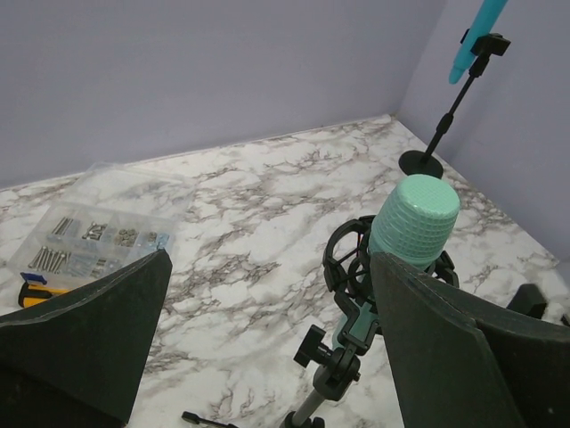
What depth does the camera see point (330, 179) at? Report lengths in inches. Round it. Roughly 30 inches
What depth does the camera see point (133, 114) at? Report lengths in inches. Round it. Roughly 25 inches
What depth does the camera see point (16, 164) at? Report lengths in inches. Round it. Roughly 24 inches
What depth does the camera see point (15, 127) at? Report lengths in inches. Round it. Roughly 22 inches
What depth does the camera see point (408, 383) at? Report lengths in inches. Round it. Roughly 4 inches
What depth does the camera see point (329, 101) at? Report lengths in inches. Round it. Roughly 34 inches
